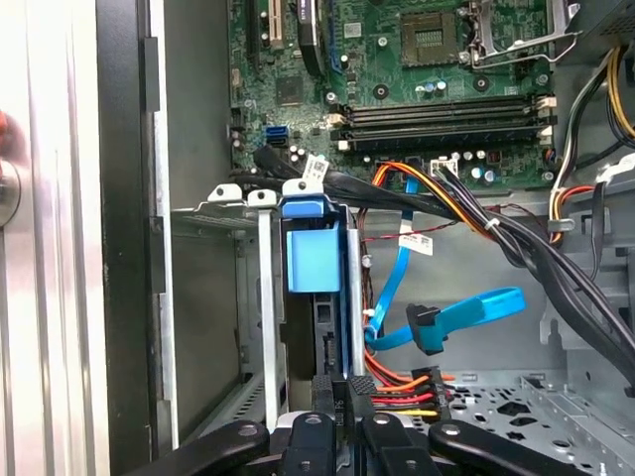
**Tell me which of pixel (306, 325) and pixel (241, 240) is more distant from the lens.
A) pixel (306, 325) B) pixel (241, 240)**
B) pixel (241, 240)

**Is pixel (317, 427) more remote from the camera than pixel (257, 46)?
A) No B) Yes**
A) No

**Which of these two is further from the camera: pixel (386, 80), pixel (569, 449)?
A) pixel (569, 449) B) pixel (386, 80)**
B) pixel (386, 80)

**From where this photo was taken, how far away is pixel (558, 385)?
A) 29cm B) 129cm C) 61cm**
A) 29cm

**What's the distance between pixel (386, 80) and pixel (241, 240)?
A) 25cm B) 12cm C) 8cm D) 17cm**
D) 17cm

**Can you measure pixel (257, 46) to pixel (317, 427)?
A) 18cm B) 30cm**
B) 30cm

